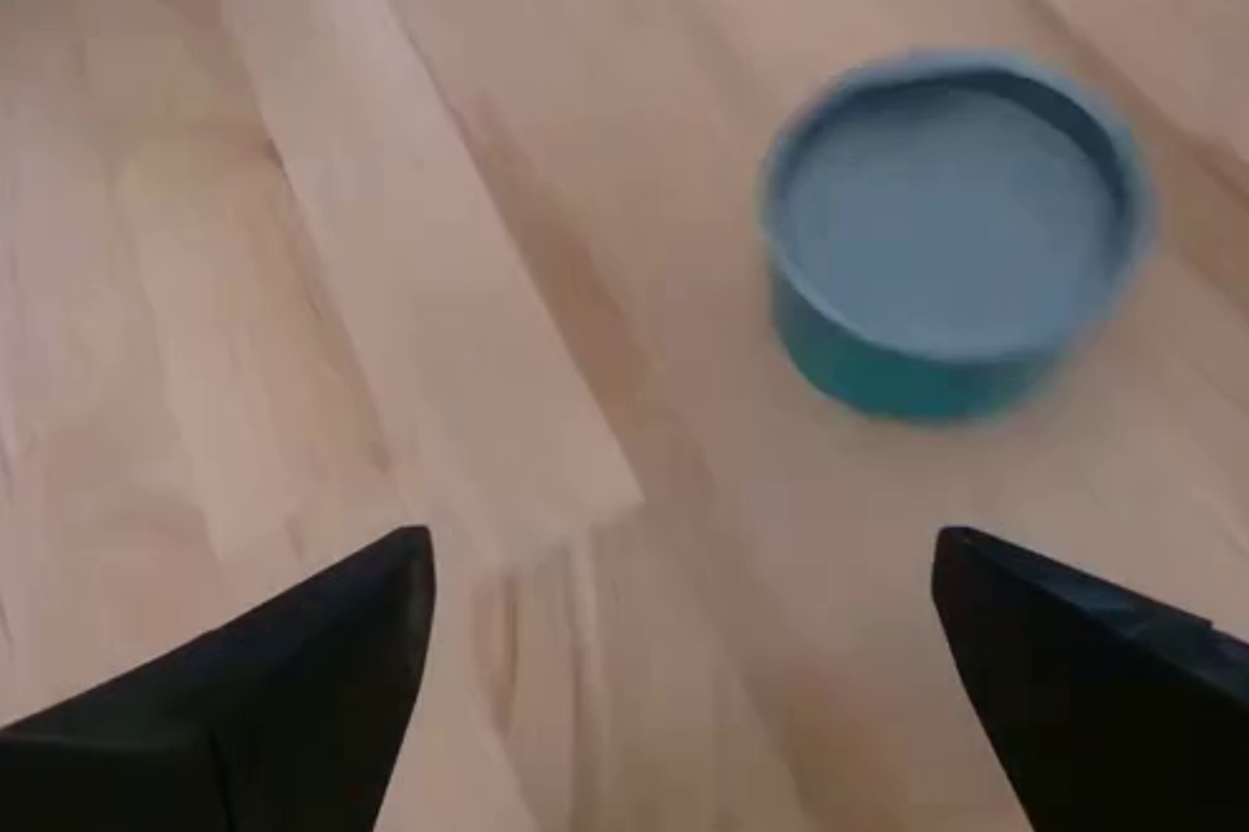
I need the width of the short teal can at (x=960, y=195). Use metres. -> 0.064
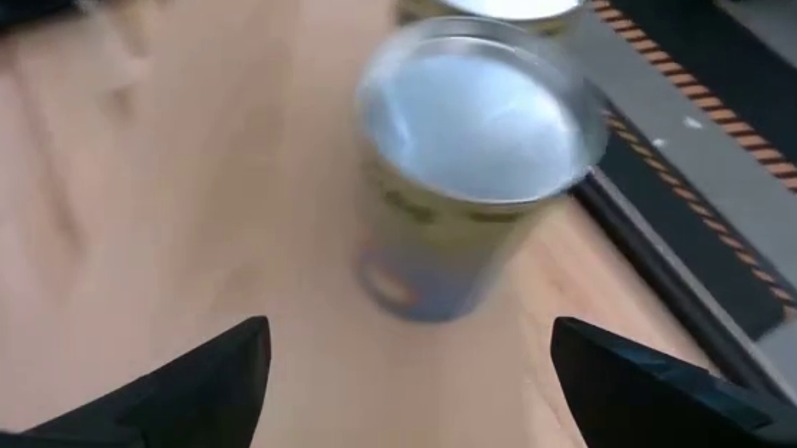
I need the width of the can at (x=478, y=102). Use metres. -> 0.064
